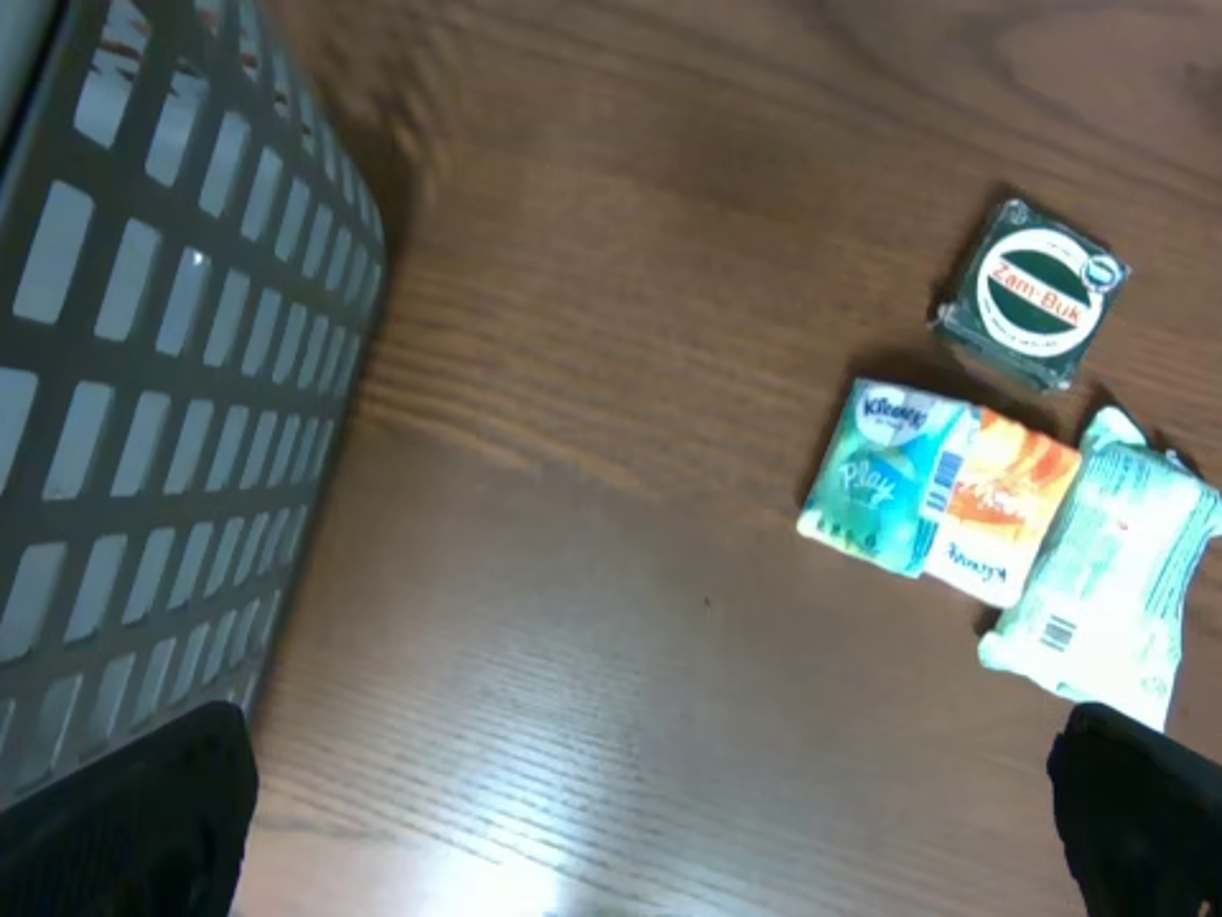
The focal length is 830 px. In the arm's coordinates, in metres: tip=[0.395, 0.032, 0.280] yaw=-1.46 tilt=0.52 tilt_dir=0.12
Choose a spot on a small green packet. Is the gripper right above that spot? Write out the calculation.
Small green packet: pixel (1042, 278)
Spot straight below the gripper: (642, 573)
Gap right in the image ≈ 0.173 m
Gap up in the image ≈ 0.132 m
Image right, in the arm's axes = (cos(yaw), sin(yaw)) = (cos(-1.46), sin(-1.46)) = (0.111, -0.994)
Image up, in the arm's axes = (-sin(yaw), cos(yaw)) = (0.994, 0.111)
Move = gap right × image right + gap up × image up = 0.173 × (0.111, -0.994) + 0.132 × (0.994, 0.111) = (0.150, -0.157) m
New position = tip + move = (0.395, 0.032) + (0.150, -0.157) = (0.545, -0.125) m
Length of the move = √(0.150² + (-0.157)²) = 0.217 m
Lined up (within 0.02 m)? 0.217 ≥ 0.02, so no
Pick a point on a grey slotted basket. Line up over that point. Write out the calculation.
Grey slotted basket: pixel (75, 531)
Spot straight below the gripper: (642, 573)
Gap right in the image ≈ -0.131 m
Gap up in the image ≈ 0.022 m
Image right, in the arm's axes = (cos(yaw), sin(yaw)) = (cos(-1.46), sin(-1.46)) = (0.111, -0.994)
Image up, in the arm's axes = (-sin(yaw), cos(yaw)) = (0.994, 0.111)
Move = gap right × image right + gap up × image up = -0.131 × (0.111, -0.994) + 0.022 × (0.994, 0.111) = (0.007, 0.133) m
New position = tip + move = (0.395, 0.032) + (0.007, 0.133) = (0.402, 0.165) m
Length of the move = √(0.007² + 0.133²) = 0.133 m
Lined up before moving (within 0.02 m)? 0.133 ≥ 0.02, so no
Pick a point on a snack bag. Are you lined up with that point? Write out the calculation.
Snack bag: pixel (1088, 635)
Spot straight below the gripper: (642, 573)
Gap right in the image ≈ 0.189 m
Gap up in the image ≈ -0.022 m
Image right, in the arm's axes = (cos(yaw), sin(yaw)) = (cos(-1.46), sin(-1.46)) = (0.111, -0.994)
Image up, in the arm's axes = (-sin(yaw), cos(yaw)) = (0.994, 0.111)
Move = gap right × image right + gap up × image up = 0.189 × (0.111, -0.994) + (-0.022) × (0.994, 0.111) = (-0.001, -0.190) m
New position = tip + move = (0.395, 0.032) + (-0.001, -0.190) = (0.394, -0.158) m
Length of the move = √((-0.001)² + (-0.190)²) = 0.190 m
Lined up (within 0.02 m)? 0.190 ≥ 0.02, so no
